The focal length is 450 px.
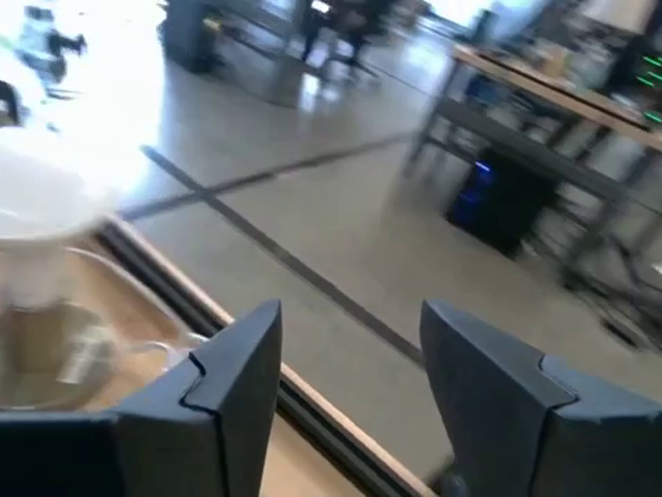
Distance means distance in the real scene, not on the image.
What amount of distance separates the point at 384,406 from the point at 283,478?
1.25 meters

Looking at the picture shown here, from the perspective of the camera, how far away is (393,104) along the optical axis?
425.7 cm

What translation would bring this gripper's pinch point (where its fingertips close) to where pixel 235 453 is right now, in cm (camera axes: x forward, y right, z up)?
(-4.4, -2.2, -1.2)

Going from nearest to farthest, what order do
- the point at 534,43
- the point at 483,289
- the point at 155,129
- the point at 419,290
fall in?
the point at 419,290 < the point at 483,289 < the point at 155,129 < the point at 534,43

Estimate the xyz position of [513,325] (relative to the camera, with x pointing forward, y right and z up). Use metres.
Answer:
(2.084, 0.839, -0.351)

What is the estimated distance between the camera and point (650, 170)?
2.34 metres

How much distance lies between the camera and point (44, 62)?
2048 millimetres

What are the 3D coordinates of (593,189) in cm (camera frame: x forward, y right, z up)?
(238.0, 138.0, 30.9)

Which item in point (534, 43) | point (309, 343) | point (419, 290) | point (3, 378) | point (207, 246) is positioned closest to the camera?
point (3, 378)

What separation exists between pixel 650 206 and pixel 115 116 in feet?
11.24

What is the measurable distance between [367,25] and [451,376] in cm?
390.9

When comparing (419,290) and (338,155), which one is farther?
(338,155)

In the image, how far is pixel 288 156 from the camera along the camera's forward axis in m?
2.75

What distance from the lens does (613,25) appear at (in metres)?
2.33

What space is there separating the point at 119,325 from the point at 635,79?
2947mm

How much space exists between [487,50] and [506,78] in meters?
0.36

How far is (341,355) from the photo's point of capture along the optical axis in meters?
1.62

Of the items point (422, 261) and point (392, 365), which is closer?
point (392, 365)

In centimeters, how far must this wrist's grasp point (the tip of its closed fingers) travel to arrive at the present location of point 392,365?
162.0

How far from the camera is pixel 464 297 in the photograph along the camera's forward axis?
2.14 m

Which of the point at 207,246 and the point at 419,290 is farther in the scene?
the point at 419,290

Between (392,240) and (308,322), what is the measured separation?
0.82 m

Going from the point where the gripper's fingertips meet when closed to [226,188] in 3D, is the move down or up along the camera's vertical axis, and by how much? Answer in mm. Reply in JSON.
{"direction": "up", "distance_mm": 321}

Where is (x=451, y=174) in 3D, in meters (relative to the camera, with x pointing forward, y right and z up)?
(3.312, 0.882, 0.542)

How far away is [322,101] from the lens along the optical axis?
370.6 cm

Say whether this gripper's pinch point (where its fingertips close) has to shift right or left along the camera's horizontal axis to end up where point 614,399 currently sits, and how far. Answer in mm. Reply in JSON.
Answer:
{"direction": "right", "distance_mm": 31}

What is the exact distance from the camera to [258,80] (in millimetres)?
3358
